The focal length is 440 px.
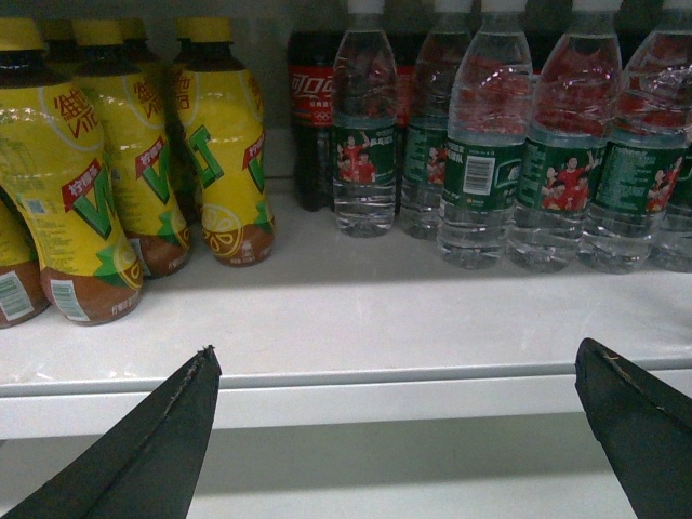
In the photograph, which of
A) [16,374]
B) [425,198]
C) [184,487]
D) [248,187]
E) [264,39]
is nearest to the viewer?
[184,487]

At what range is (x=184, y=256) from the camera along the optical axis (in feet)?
1.313

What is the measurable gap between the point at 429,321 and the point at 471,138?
14.9 cm

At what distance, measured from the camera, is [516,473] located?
49.5 cm

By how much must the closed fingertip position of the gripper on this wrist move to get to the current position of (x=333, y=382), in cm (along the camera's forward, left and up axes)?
(19.3, 2.5, -5.2)

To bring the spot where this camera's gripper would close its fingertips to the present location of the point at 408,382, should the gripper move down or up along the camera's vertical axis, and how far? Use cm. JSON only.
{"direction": "down", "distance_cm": 5.1}

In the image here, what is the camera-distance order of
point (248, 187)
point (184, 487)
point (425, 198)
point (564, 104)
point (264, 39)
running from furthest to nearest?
point (264, 39)
point (425, 198)
point (248, 187)
point (564, 104)
point (184, 487)

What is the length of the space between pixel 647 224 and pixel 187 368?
1.310ft

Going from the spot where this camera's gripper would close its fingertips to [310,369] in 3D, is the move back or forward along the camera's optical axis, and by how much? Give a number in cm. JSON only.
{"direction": "forward", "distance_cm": 19.4}

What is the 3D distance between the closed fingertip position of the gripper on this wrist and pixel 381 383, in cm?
19.6

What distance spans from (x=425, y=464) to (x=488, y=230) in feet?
0.949

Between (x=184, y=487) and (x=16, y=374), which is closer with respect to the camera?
(x=184, y=487)

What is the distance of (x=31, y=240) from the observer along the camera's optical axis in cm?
32.6

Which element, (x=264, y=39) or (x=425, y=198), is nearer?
(x=425, y=198)

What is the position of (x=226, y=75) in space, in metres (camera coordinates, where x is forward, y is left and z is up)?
(0.325, 0.099, 0.149)

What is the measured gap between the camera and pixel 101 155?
29.1 cm

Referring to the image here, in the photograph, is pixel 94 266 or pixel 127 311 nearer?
pixel 94 266

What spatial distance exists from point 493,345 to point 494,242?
114mm

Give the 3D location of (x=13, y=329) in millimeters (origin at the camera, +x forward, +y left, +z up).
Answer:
(328, 263, -43)

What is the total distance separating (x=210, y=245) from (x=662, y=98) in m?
0.384

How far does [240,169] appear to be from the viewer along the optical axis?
0.356m

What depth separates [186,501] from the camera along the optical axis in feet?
0.277

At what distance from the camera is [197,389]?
0.281ft

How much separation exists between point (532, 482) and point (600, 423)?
1.525 ft

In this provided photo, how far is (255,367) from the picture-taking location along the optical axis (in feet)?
0.973

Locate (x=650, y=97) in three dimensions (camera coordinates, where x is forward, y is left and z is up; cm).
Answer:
(32.4, -22.0, 13.2)

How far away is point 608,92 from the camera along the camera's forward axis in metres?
0.322
